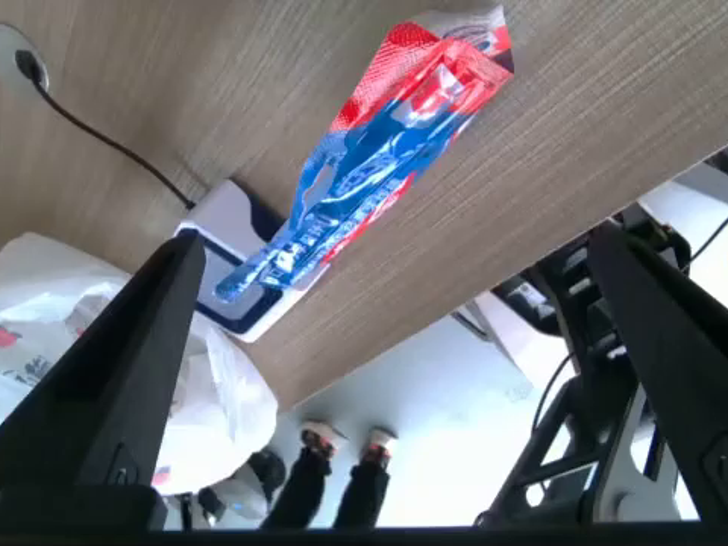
[INFO] larger camera distance the spot at (267, 493) or the spot at (301, 348): the spot at (267, 493)
[INFO] greater camera distance (the spot at (193, 504), the spot at (6, 266)): the spot at (193, 504)
[INFO] camera-to-spot at (395, 382) distance: 63.4 inches
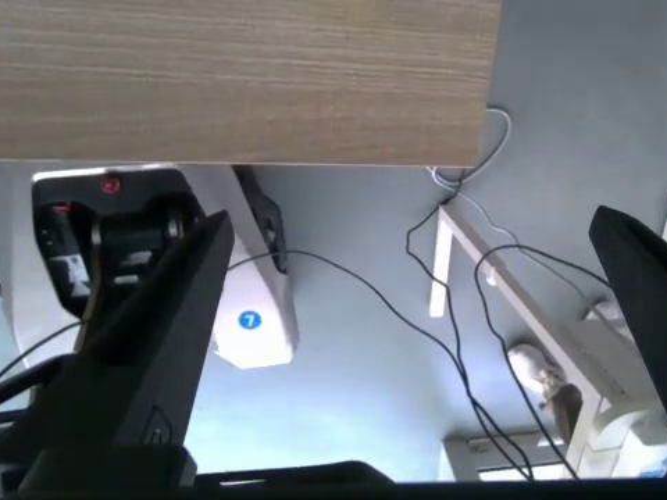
[INFO] larger camera distance the spot at (555, 170) or the spot at (386, 390): the spot at (386, 390)
[INFO] greater camera distance (the spot at (327, 156), the spot at (320, 275)): the spot at (320, 275)
[INFO] camera-to-spot at (350, 268) distance: 48.9 inches
